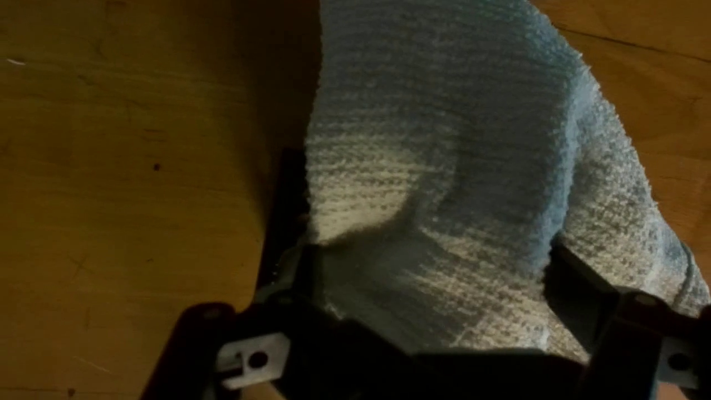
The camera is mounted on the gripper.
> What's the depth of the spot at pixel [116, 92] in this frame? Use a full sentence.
The spot at pixel [116, 92] is at a depth of 26.5 centimetres.
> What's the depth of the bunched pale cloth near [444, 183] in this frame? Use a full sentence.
The bunched pale cloth near [444, 183] is at a depth of 14.3 centimetres.
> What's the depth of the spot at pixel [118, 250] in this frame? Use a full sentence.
The spot at pixel [118, 250] is at a depth of 27.9 centimetres.
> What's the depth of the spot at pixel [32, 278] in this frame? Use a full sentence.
The spot at pixel [32, 278] is at a depth of 27.4 centimetres.
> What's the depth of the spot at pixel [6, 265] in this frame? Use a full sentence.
The spot at pixel [6, 265] is at a depth of 27.1 centimetres.
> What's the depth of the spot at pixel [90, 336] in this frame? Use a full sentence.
The spot at pixel [90, 336] is at a depth of 28.4 centimetres.
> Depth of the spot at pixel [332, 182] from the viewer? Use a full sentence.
By my estimate, the spot at pixel [332, 182] is 14.4 centimetres from the camera.
